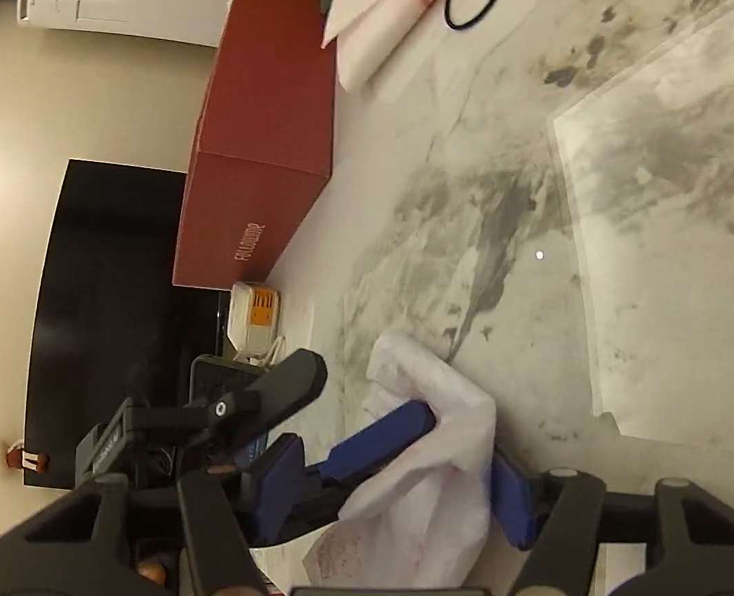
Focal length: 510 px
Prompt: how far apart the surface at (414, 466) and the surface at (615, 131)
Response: As the crow flies, the surface at (414, 466) to the surface at (615, 131) is 0.12 m.

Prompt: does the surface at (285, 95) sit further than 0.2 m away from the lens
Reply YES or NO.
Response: YES.

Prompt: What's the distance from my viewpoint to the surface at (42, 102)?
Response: The distance from the camera to the surface at (42, 102) comes out to 1.78 m.

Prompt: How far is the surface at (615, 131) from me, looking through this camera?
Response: The estimated depth of the surface at (615, 131) from the camera is 0.14 m.

